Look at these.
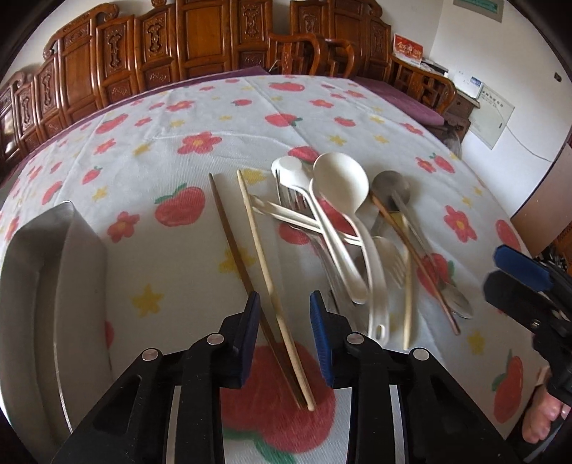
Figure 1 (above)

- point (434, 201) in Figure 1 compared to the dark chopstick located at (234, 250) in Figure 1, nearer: the dark chopstick located at (234, 250) in Figure 1
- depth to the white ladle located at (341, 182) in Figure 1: 19.3 centimeters
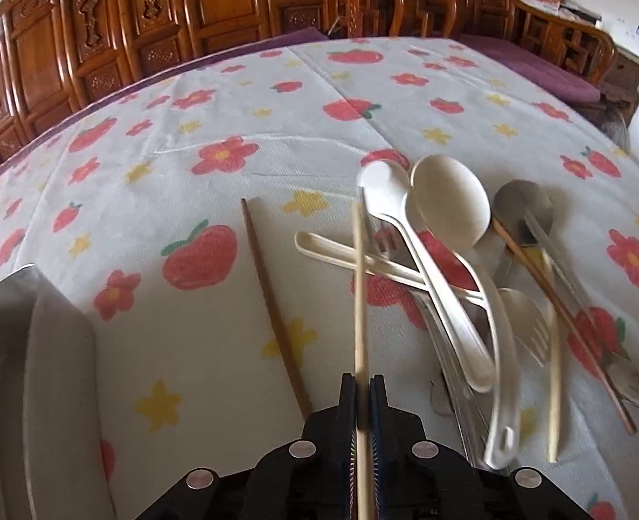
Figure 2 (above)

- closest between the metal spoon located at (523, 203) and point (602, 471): point (602, 471)
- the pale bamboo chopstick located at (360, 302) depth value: 14.6 centimeters
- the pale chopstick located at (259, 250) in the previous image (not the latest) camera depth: 15.9 centimeters
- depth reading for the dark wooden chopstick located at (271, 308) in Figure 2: 16.3 centimeters
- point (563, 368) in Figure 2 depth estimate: 12.7 centimeters
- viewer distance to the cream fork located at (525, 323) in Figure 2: 12.8 centimeters
